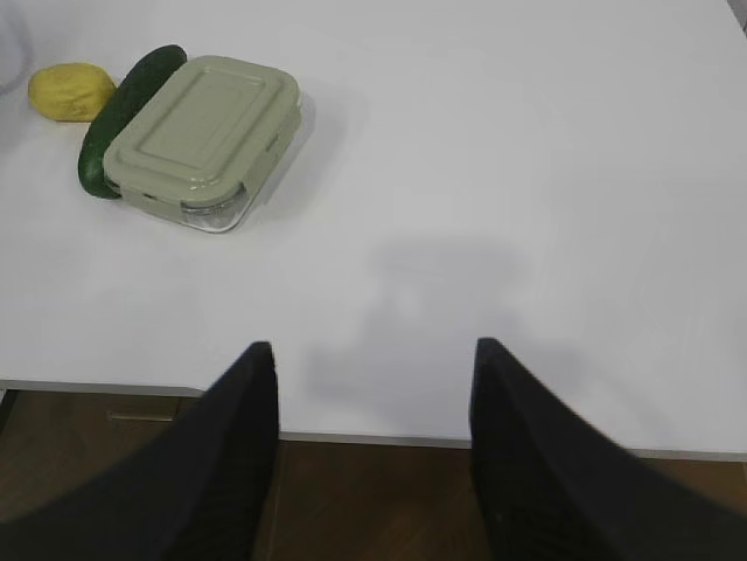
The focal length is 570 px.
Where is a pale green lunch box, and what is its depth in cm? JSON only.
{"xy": [190, 163], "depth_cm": 37.1}
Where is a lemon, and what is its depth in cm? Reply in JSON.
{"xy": [65, 92], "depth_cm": 46.8}
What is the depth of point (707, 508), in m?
0.07
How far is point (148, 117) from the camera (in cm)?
39.4
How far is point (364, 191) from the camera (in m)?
0.44
